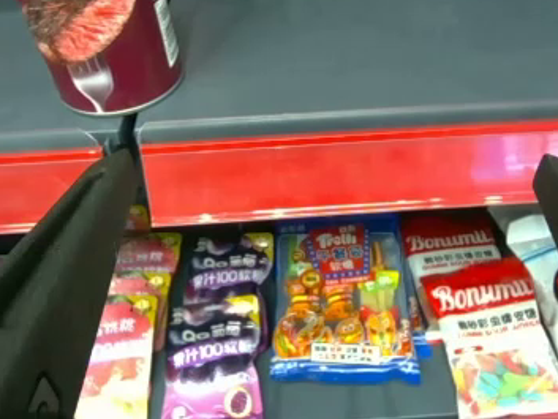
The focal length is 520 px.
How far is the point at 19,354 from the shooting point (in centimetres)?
7.3

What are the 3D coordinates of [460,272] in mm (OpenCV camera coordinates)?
(220, 77, 620)

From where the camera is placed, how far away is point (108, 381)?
59.2cm

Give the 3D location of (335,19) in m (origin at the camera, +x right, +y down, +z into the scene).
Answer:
(0.035, -0.116, 0.313)

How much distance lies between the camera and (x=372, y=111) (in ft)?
0.80

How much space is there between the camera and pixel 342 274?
632mm

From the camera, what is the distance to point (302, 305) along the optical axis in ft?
2.00

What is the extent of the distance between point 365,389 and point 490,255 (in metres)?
0.23

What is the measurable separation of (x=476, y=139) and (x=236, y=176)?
0.12 metres

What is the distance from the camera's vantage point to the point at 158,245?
70.5 cm

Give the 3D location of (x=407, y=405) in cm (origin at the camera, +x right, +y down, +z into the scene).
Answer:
(13.9, 21.2, 56.0)

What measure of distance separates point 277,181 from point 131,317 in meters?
0.43

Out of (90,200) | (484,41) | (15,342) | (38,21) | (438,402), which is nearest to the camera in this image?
(15,342)

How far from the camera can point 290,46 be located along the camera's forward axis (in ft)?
0.96

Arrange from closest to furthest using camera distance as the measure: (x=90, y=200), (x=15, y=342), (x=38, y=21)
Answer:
(x=15, y=342), (x=90, y=200), (x=38, y=21)

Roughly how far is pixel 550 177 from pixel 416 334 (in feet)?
1.68

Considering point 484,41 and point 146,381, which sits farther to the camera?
point 146,381

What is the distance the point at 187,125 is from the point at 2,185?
99 millimetres

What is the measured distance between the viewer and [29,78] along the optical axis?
291 mm

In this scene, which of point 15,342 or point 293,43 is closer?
point 15,342

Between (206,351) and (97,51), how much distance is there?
1.421 ft

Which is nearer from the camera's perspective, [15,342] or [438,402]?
[15,342]

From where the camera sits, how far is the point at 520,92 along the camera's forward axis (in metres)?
0.25
